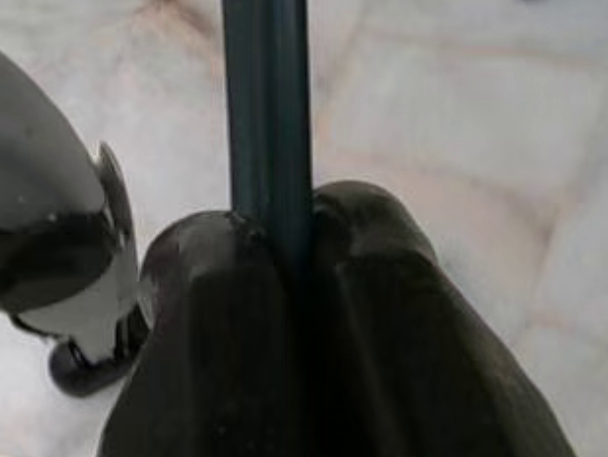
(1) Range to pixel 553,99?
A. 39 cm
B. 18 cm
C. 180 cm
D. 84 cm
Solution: D
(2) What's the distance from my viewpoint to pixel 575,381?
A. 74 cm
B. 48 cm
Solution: A
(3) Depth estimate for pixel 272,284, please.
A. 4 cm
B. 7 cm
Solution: B
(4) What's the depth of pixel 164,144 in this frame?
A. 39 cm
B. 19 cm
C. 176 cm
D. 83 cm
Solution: D
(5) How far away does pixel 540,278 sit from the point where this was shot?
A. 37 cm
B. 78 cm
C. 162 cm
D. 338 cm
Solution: B
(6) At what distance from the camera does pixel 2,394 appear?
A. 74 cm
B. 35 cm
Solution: A
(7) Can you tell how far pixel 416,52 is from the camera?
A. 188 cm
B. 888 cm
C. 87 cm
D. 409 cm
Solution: C
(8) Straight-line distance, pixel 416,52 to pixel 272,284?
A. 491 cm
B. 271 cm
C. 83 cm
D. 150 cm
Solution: C
